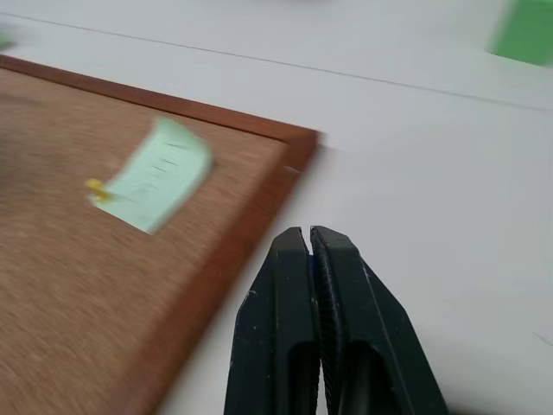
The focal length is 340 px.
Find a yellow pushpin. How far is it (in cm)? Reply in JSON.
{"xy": [95, 185], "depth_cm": 19.2}
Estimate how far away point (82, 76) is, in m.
0.30
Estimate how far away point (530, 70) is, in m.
0.29
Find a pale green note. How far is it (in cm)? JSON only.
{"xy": [169, 164], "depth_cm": 21.4}
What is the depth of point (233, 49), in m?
0.34
